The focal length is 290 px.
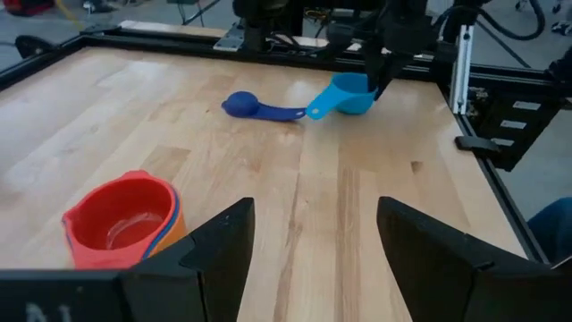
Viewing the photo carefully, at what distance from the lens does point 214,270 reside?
6.7cm

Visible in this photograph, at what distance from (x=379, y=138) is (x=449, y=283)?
0.358 meters

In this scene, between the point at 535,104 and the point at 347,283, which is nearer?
the point at 347,283

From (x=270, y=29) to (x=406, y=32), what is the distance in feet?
1.025

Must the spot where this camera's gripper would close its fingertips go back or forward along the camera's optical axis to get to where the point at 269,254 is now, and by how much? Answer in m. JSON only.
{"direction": "forward", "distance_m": 0.154}

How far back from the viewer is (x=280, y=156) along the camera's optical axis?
0.367 metres

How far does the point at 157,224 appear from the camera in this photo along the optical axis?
0.257m

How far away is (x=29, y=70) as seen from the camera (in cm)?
49.8

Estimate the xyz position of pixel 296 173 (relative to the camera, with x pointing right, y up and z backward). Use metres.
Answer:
(0.009, -0.012, -0.345)

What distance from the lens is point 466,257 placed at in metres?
0.063

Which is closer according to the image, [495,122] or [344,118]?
[344,118]

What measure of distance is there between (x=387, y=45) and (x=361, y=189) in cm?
17.6

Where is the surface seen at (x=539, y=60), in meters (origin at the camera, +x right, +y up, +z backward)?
(2.327, 0.957, -2.656)

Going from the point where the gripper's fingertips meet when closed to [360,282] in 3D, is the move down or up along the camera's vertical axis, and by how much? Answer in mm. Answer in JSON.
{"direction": "down", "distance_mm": 83}

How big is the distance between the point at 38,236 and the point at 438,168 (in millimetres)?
437

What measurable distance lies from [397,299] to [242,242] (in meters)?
0.201

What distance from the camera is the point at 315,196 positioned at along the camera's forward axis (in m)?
0.319

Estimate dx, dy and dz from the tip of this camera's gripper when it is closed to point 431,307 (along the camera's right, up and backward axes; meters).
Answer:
(0.026, -0.018, 0.036)

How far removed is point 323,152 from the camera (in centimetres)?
37.7

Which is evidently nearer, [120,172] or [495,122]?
[120,172]

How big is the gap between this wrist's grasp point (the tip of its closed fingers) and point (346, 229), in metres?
0.190

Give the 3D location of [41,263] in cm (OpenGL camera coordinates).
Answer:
(-21.3, -8.6, -24.7)

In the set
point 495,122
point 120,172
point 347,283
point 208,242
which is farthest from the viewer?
point 495,122

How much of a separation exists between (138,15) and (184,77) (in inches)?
146.89

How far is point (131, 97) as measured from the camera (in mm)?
458

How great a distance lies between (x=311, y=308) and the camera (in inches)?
9.05

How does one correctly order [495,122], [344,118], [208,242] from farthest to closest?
[495,122], [344,118], [208,242]
